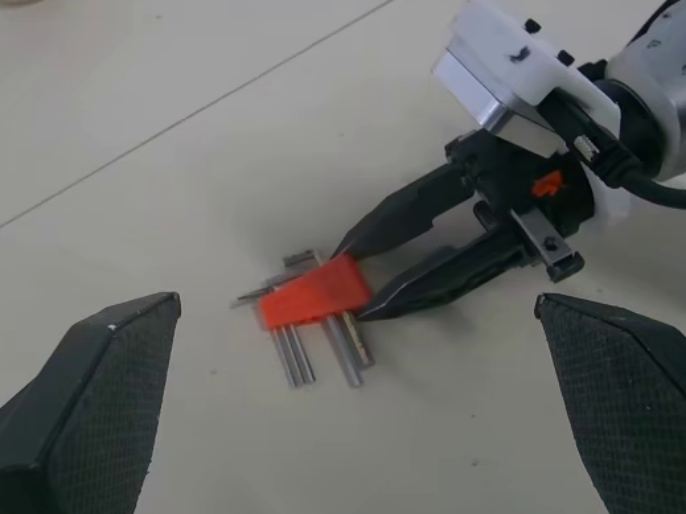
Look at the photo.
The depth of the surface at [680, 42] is 19.5 cm.
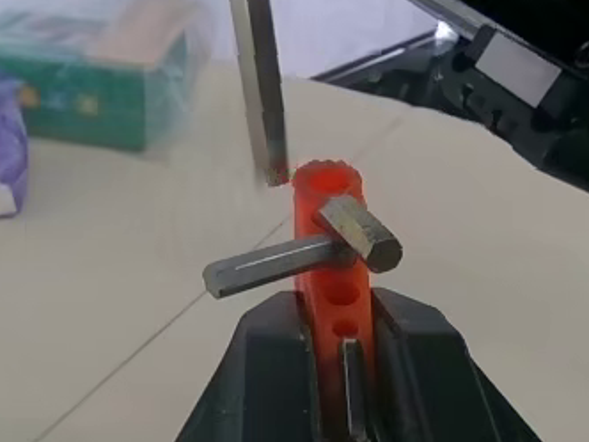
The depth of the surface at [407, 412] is 6.8 cm.
